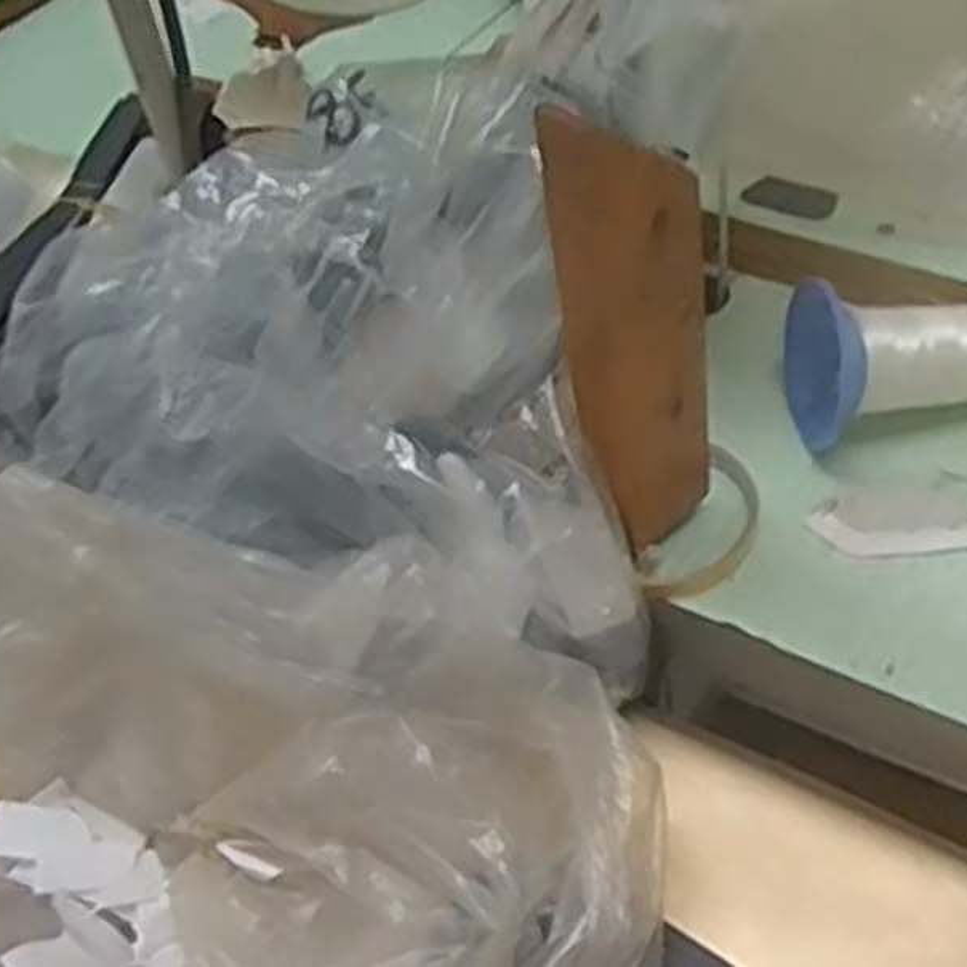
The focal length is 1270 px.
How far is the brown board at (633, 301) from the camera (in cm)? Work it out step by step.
Opposite edges: (590, 122), (641, 550)
True size ≈ 15.4 cm
Apparent size = √((641 - 590)² + (550 - 122)²) = 431 px
Distance from the camera = focal length × true size / apparent size = 1270 × 15.4 / 431 = 45.4 cm
